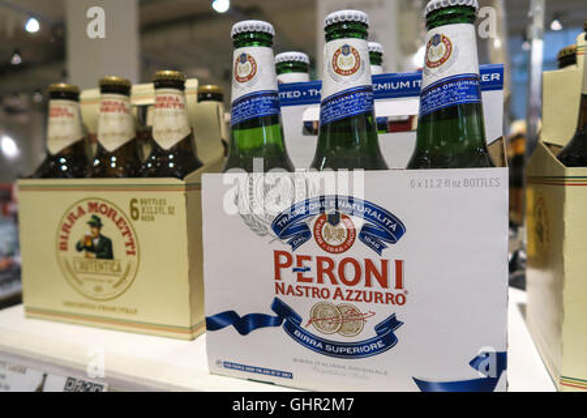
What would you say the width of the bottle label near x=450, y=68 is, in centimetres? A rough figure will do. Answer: ~3 cm
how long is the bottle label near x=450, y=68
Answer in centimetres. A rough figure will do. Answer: ~5 cm
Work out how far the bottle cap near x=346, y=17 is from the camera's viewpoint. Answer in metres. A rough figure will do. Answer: ~0.37 m
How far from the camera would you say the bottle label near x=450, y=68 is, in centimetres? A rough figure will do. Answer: ~36 cm
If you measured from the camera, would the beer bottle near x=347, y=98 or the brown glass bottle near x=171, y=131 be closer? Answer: the beer bottle
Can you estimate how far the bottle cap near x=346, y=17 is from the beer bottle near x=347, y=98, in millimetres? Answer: ~51 mm
